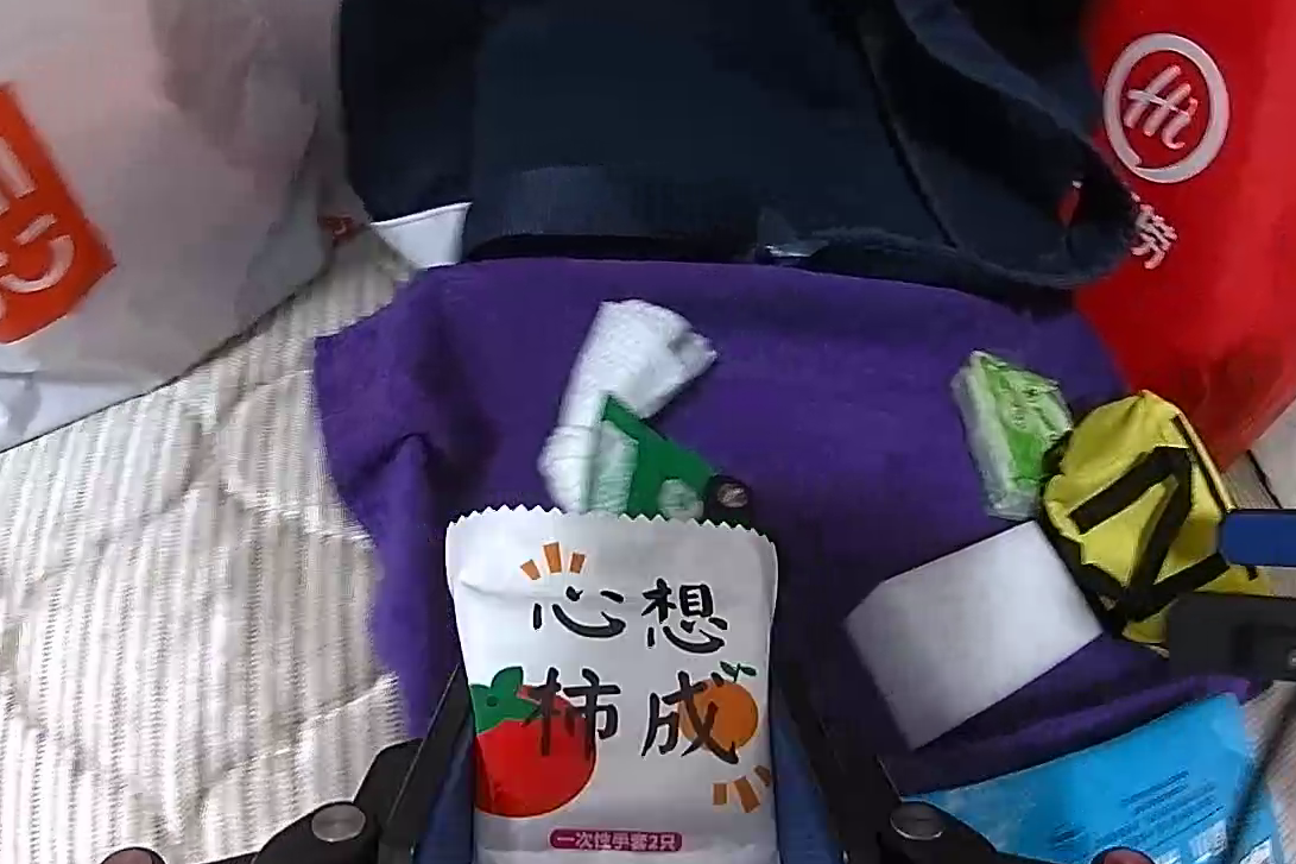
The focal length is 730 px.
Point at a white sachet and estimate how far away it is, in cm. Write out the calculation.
Pixel: (612, 695)
Opposite edges: (471, 702), (771, 696)
Span in the image = √((771 - 471)² + (702 - 696)²) = 300 px
Physical span ≈ 4.4 cm
Depth = focal length · physical span / span in the image = 730 · 4.4 / 300 = 10.7 cm
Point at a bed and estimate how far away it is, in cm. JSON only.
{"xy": [81, 622], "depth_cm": 19.5}
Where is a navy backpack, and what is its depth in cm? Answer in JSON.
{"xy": [695, 29], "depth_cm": 28.1}
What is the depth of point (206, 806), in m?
0.174
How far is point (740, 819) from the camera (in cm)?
9.5
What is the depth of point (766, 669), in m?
0.108
